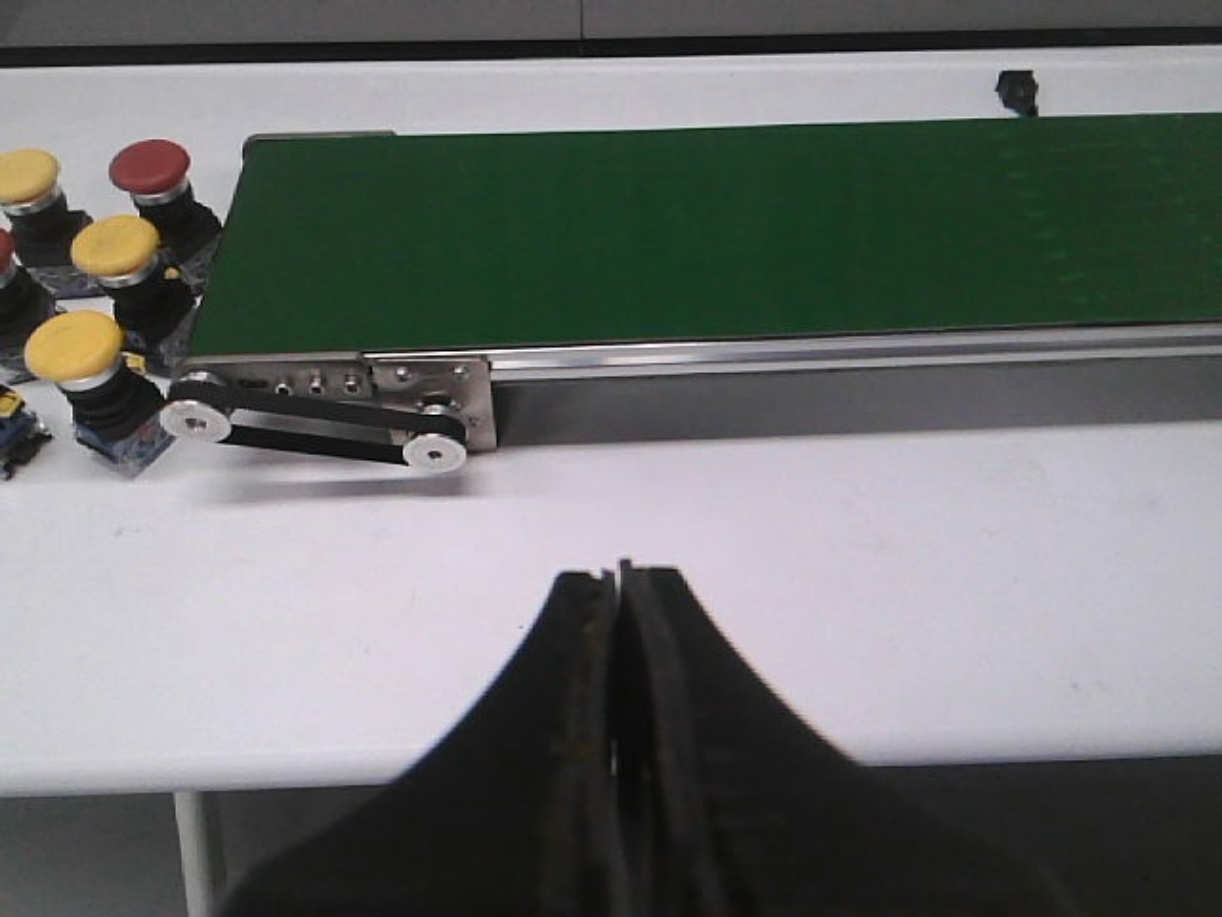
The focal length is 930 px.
In reality, the red button located at column 149, row 167 is 37 mm wide.
From the red button located at column 149, row 167 to the yellow button located at column 73, row 344 it is 116 mm.
Relative to the camera, the red button located at column 149, row 167 sits at a depth of 466 mm.
